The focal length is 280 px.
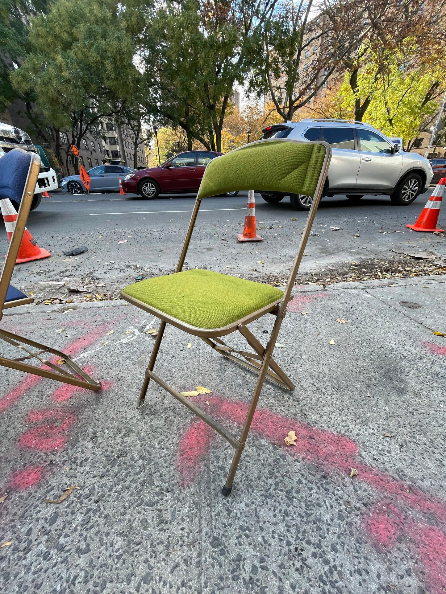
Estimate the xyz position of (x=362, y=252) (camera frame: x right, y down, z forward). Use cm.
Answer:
(195, -62, 388)

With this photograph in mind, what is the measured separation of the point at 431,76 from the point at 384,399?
2387cm

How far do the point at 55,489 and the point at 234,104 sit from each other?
73.2 ft

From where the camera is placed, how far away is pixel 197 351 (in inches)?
77.6

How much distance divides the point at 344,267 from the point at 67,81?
667 inches

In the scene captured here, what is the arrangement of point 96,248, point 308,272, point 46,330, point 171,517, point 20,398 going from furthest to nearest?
point 96,248
point 308,272
point 46,330
point 20,398
point 171,517

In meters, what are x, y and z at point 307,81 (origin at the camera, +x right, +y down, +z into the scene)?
(4.37, -11.17, 14.41)

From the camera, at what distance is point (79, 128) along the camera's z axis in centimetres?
1948

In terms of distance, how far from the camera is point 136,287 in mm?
1275

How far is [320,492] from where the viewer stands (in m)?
1.10

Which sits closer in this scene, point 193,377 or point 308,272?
point 193,377

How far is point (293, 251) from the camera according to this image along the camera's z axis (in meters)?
3.96

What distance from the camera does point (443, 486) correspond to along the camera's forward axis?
1.10 metres

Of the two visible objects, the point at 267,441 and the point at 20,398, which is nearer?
the point at 267,441

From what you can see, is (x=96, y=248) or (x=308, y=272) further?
(x=96, y=248)

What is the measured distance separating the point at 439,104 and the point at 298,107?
15242 mm

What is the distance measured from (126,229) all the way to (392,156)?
602 cm

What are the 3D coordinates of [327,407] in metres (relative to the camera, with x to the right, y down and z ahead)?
(0.56, 0.59, 1.49)

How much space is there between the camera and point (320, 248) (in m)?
4.06

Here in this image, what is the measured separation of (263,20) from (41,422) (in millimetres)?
19590

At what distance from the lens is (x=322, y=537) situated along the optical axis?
3.17ft

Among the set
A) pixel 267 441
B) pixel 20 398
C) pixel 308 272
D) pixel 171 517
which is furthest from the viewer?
pixel 308 272

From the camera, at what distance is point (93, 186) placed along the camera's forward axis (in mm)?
13227
